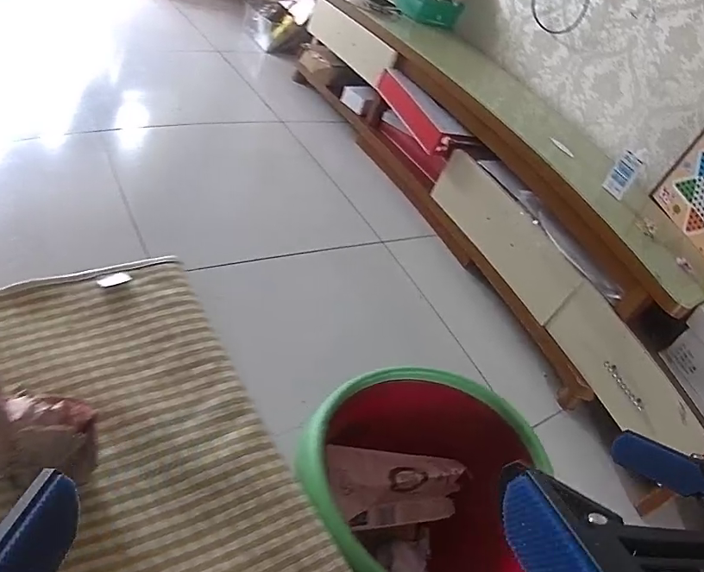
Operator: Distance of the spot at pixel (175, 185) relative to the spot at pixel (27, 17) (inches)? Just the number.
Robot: 56.7
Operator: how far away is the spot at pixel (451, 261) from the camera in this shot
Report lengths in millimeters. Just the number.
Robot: 1425
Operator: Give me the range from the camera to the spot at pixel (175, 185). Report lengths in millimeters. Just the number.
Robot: 1259
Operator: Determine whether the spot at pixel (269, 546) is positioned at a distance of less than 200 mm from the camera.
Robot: no
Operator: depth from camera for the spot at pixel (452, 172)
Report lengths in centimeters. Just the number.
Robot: 136.3
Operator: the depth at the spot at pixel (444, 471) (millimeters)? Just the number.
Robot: 504
